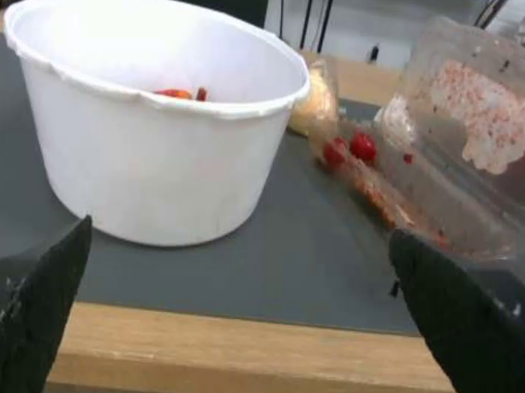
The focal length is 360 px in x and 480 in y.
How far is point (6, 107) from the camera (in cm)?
36.7
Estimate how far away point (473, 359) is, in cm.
8.5
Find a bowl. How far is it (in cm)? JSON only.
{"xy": [153, 129], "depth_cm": 21.1}
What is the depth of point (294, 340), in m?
0.233
